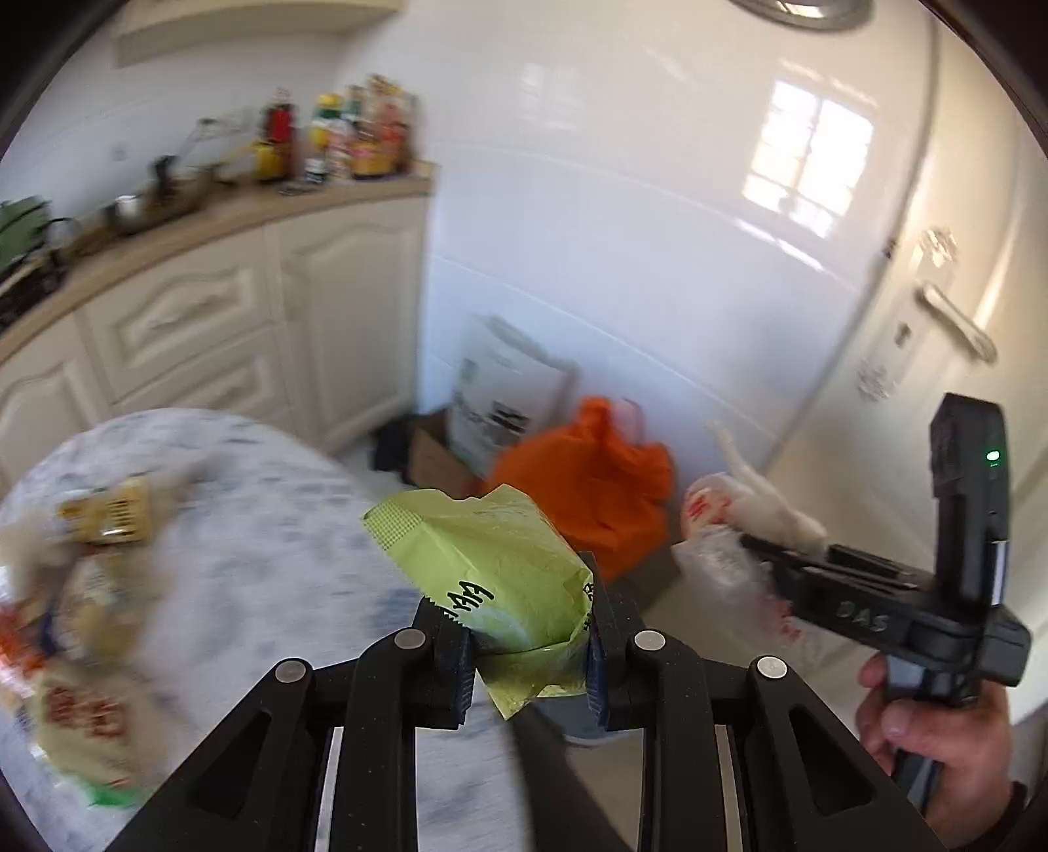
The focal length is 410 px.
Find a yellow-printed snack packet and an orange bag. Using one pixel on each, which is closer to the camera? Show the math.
Yellow-printed snack packet: at (489, 560), depth ~ 8.6 cm
Orange bag: at (602, 489), depth ~ 77.9 cm
Comparison: 8.6 < 77.9
Closer to the camera: yellow-printed snack packet
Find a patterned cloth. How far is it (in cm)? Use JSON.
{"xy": [267, 563], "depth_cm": 21.2}
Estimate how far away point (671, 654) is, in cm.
7.1
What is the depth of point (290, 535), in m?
0.229
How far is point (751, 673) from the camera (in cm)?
6.4
